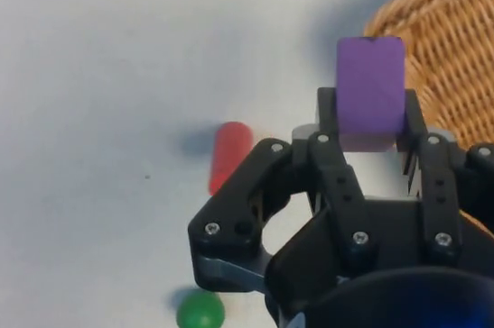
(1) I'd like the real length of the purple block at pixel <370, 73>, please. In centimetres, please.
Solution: I'd say 4.2 cm.
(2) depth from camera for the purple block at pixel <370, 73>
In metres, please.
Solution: Approximately 0.203 m.
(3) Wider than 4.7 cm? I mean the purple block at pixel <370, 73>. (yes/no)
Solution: no
